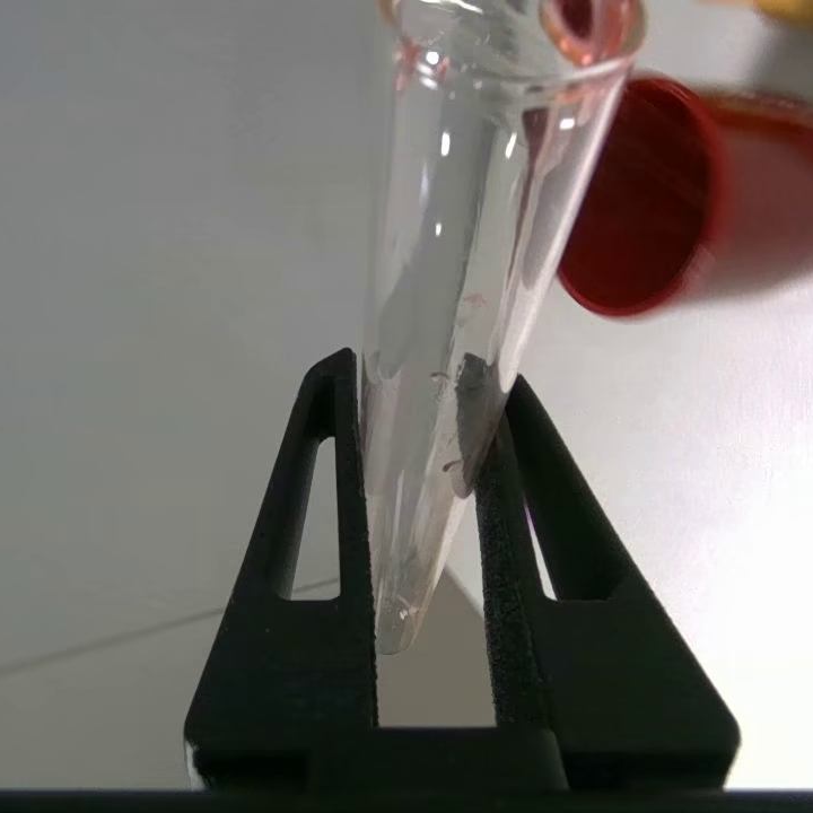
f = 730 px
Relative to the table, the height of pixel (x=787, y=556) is 0.000 m.
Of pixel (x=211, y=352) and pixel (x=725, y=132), pixel (x=211, y=352) is higher.
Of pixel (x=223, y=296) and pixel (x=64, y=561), pixel (x=64, y=561) is higher.
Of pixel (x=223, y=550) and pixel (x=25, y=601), pixel (x=223, y=550) is lower.
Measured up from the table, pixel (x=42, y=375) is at 0.266 m.
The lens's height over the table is 0.290 m.
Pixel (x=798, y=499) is 0.000 m above the table.
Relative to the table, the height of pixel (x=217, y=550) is 0.167 m.
